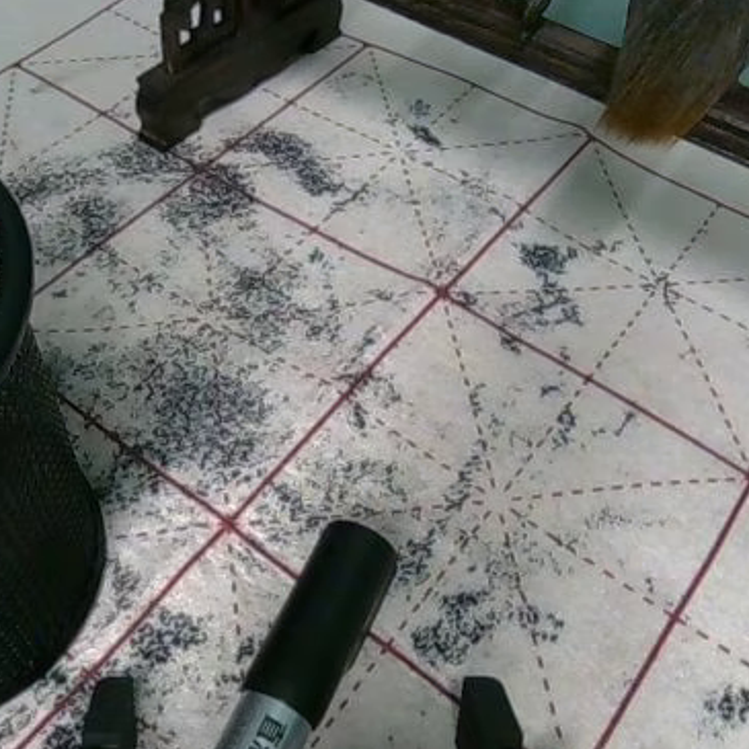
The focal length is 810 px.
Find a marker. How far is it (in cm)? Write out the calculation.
Pixel: (312, 643)
Endpoints: (243, 698), (310, 733)
Apparent span = √((310 − 243)² + (733 − 698)²) = 76 px
Real span ≈ 1.6 cm
Distance from the camera = focal length × real span / apparent span = 810 × 1.6 / 76 = 17.1 cm
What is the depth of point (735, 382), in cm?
23.0
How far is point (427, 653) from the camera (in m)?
0.19
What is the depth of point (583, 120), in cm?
29.1
